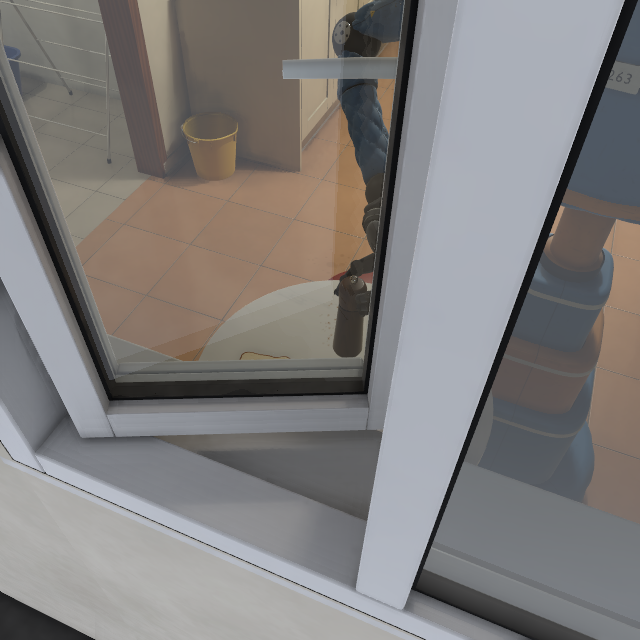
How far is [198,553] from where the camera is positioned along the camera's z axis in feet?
2.363

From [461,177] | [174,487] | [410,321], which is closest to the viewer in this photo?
[461,177]

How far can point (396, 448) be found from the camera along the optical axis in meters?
0.398

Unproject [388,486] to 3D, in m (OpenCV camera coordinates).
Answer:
(0.049, 0.119, 0.436)

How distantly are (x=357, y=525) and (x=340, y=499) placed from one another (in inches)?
2.96

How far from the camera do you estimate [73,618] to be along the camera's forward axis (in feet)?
4.781

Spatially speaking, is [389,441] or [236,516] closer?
[389,441]

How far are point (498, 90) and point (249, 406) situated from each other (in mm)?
530

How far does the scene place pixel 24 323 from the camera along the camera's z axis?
568 millimetres

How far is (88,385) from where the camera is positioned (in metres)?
0.641

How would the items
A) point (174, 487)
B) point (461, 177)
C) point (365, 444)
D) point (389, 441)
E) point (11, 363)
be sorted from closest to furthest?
point (461, 177) → point (389, 441) → point (11, 363) → point (174, 487) → point (365, 444)

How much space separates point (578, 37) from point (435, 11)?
211 millimetres

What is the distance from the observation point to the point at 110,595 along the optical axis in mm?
1095

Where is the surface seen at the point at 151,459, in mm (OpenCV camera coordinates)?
(-193, 160, 701)

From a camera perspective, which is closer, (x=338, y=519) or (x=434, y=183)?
(x=434, y=183)

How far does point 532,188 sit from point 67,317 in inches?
18.33

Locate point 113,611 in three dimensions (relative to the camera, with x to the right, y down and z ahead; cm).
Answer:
(-40.2, 56.7, 119.1)

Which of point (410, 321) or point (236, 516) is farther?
point (236, 516)

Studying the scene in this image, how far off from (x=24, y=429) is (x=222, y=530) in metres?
0.248

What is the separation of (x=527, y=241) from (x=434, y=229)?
39 millimetres

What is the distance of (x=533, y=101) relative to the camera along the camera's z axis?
0.212m

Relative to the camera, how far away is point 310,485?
2.420ft

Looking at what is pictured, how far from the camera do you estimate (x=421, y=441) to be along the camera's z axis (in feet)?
1.252
